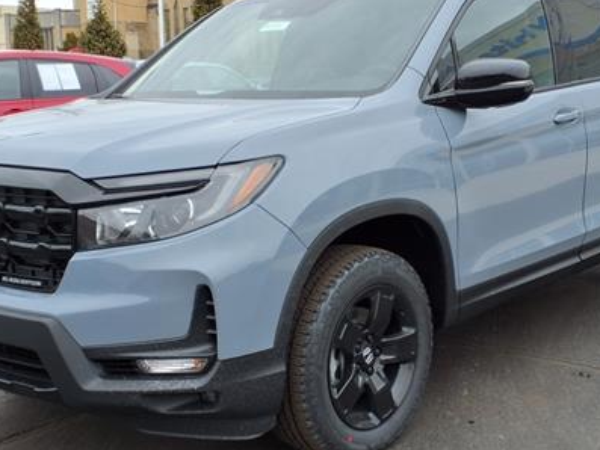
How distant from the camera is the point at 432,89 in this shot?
349 cm

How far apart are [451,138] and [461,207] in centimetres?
27

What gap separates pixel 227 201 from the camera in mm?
2748

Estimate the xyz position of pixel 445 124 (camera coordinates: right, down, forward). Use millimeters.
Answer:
(559, -387, 3442)

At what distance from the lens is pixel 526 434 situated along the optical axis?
354 cm

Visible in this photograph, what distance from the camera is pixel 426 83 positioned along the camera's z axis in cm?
346

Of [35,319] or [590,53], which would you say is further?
[590,53]

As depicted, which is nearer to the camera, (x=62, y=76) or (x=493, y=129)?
(x=493, y=129)

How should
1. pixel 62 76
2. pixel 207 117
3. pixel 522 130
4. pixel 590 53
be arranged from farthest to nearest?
pixel 62 76
pixel 590 53
pixel 522 130
pixel 207 117

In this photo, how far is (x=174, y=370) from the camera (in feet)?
8.97

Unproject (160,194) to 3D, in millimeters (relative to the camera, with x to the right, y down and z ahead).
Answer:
(-420, -93, 2730)

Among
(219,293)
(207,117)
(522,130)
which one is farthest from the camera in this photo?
(522,130)

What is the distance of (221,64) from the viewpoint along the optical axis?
13.5 ft

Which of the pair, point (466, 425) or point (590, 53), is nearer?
point (466, 425)

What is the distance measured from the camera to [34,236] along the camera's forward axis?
2.86 m

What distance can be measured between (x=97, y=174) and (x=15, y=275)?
472mm

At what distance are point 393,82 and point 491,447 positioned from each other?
4.77 feet

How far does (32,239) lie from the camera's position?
286 cm

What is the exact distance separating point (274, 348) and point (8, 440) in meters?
1.51

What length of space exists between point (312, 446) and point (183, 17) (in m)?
69.6

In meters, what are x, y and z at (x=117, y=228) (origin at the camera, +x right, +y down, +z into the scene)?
(-0.55, 0.01, 2.74)

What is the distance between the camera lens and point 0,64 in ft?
30.7

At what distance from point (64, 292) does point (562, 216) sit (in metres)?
2.34
